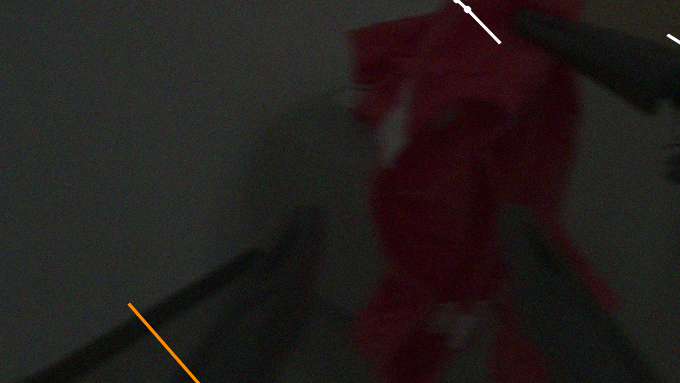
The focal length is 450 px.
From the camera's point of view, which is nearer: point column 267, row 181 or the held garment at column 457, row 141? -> held garment at column 457, row 141
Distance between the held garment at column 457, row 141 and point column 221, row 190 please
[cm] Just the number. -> 57.2
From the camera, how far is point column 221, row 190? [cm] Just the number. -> 72.7
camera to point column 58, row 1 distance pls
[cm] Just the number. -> 45.9
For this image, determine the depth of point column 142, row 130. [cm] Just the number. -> 58.9
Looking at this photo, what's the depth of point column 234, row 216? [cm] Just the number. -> 77.4
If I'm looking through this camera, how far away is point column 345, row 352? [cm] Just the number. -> 70.9
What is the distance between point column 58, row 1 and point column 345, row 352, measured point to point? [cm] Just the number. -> 57.0
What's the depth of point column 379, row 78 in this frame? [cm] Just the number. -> 54.0
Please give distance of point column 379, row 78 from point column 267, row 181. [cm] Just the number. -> 21.6
